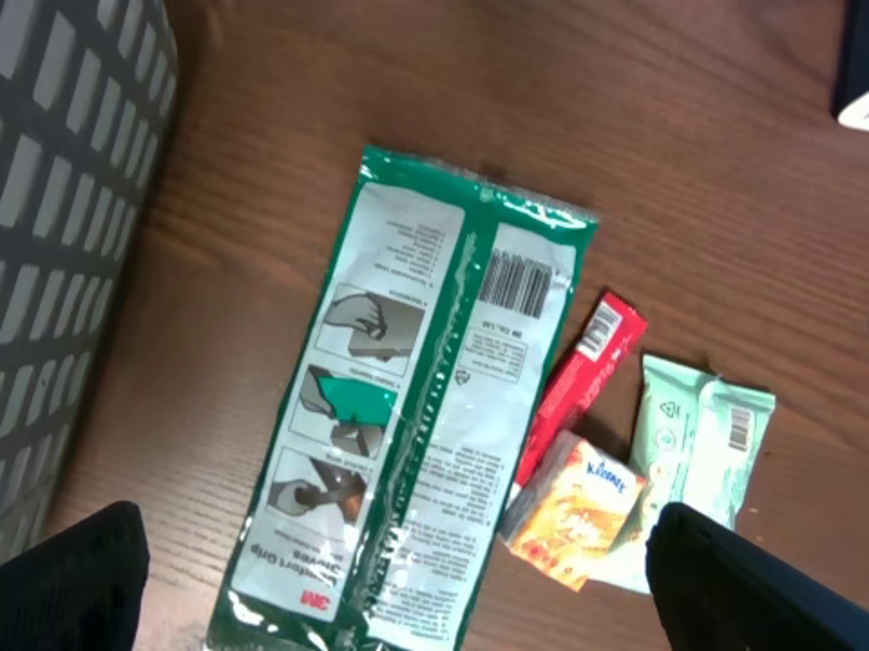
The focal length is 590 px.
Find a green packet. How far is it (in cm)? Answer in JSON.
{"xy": [357, 566], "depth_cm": 31.9}
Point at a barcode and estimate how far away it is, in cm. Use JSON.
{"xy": [518, 281], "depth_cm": 32.8}
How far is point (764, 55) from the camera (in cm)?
36.2
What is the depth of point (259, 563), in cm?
32.2
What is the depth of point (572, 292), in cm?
33.1
